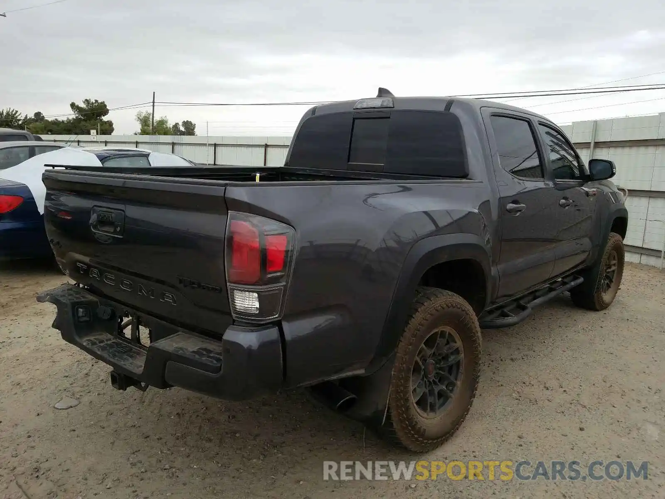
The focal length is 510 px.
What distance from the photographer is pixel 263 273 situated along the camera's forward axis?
1.98 metres

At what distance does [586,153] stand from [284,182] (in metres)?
8.61

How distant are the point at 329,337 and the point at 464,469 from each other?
121cm

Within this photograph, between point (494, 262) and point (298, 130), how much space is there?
1954 mm

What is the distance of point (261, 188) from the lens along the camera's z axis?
2.01 metres

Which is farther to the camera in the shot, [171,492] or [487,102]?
[487,102]

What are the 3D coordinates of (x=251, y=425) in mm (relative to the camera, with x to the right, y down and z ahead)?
(-495, 1079, 3111)

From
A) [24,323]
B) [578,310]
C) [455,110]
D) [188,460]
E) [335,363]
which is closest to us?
[335,363]

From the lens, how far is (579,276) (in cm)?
510

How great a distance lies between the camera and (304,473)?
2.67 meters

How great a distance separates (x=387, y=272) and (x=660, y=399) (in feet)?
8.40

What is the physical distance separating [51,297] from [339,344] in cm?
174

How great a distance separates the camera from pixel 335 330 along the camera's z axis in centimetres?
222

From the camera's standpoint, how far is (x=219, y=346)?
7.09 feet

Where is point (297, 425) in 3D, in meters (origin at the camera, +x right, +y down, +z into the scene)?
(-0.22, 1.09, 3.15)

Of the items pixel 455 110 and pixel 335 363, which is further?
pixel 455 110

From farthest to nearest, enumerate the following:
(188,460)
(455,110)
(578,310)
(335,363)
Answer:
(578,310)
(455,110)
(188,460)
(335,363)

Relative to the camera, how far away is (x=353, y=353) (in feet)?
7.58

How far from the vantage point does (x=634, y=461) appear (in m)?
2.84

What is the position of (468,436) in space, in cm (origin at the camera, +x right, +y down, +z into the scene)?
(82, 112, 306)

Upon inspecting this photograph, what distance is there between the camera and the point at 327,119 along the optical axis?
4004 millimetres

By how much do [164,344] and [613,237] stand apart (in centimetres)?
484
